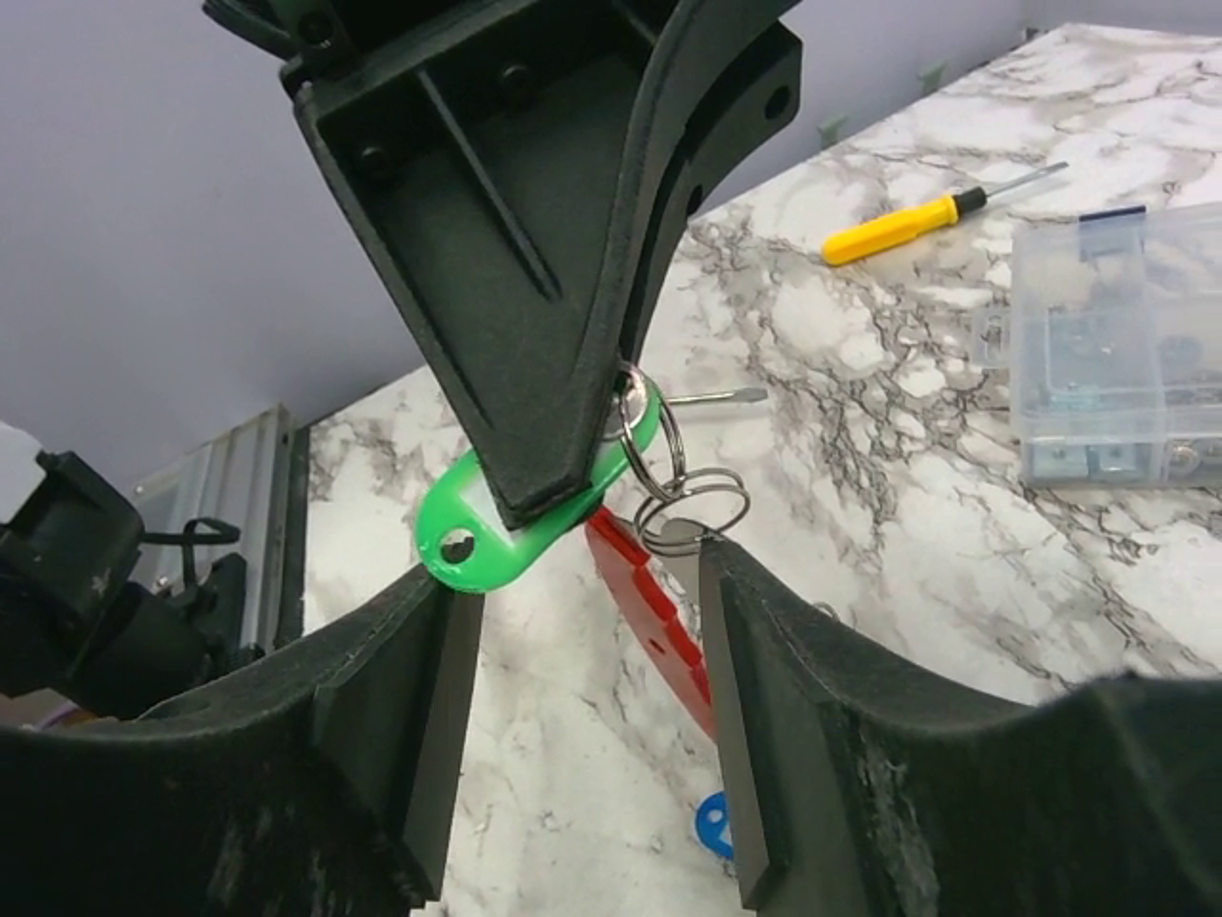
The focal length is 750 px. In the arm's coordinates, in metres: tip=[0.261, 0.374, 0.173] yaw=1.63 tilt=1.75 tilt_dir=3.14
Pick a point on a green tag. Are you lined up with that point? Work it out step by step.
Green tag: pixel (455, 511)
Spot straight below the gripper: (587, 562)
Gap right in the image ≈ -0.011 m
Gap up in the image ≈ -0.013 m, ignoring height (the point only appears above the landing spot because of the viewpoint)
Image right, in the arm's axes = (cos(yaw), sin(yaw)) = (cos(1.63), sin(1.63)) = (-0.059, 0.998)
Image up, in the arm's axes = (-sin(yaw), cos(yaw)) = (-0.998, -0.059)
Move = gap right × image right + gap up × image up = -0.011 × (-0.059, 0.998) + (-0.013) × (-0.998, -0.059) = (0.014, -0.010) m
Goal = tip + move = (0.261, 0.374) + (0.014, -0.010) = (0.275, 0.364) m
Length of the move = √(0.014² + (-0.010)²) = 0.017 m
Lined up (within 0.02 m)? 0.017 < 0.02, so yes
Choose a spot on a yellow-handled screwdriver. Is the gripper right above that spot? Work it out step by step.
Yellow-handled screwdriver: pixel (898, 228)
Spot straight below the gripper: (587, 562)
Gap right in the image ≈ 0.147 m
Gap up in the image ≈ 0.348 m
Image right, in the arm's axes = (cos(yaw), sin(yaw)) = (cos(1.63), sin(1.63)) = (-0.059, 0.998)
Image up, in the arm's axes = (-sin(yaw), cos(yaw)) = (-0.998, -0.059)
Move = gap right × image right + gap up × image up = 0.147 × (-0.059, 0.998) + 0.348 × (-0.998, -0.059) = (-0.356, 0.126) m
Goal = tip + move = (0.261, 0.374) + (-0.356, 0.126) = (-0.095, 0.500) m
Length of the move = √((-0.356)² + 0.126²) = 0.378 m
Lined up (within 0.02 m)? 0.378 ≥ 0.02, so no
